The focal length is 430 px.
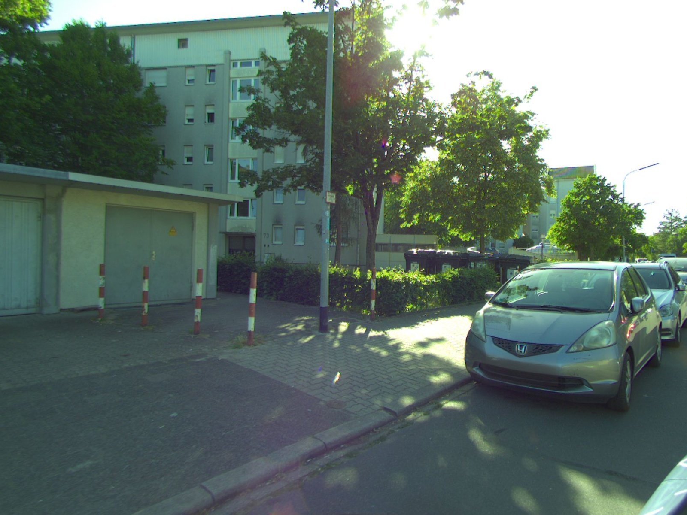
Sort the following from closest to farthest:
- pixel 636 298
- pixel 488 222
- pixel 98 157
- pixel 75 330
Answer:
pixel 636 298 → pixel 75 330 → pixel 488 222 → pixel 98 157

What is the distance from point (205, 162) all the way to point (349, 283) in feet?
75.1

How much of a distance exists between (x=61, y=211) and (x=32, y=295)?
1728 mm

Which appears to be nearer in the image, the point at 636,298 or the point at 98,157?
the point at 636,298

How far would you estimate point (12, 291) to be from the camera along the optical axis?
335 inches

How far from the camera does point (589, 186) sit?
29.8 metres

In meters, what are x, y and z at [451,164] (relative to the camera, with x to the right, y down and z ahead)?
(5.50, -4.54, 21.52)

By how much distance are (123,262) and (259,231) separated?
18.8 metres

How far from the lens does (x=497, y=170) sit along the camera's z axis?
2106 centimetres

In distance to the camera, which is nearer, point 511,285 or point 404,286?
point 511,285

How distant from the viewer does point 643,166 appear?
112 feet

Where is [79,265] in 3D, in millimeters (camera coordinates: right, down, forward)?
(-5654, 170, 9246)

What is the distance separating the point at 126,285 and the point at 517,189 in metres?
17.8

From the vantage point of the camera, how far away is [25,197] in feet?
28.3

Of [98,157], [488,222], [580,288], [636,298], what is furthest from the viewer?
[98,157]

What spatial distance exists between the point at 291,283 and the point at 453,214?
40.8 ft

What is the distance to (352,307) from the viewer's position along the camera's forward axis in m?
10.6

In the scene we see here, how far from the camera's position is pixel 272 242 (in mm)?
28720

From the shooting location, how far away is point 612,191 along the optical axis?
29412mm

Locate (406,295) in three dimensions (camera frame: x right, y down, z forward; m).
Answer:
(1.47, 0.84, 9.88)

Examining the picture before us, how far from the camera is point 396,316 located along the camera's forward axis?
30.5ft

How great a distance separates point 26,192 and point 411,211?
1725 centimetres

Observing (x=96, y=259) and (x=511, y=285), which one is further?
(x=96, y=259)
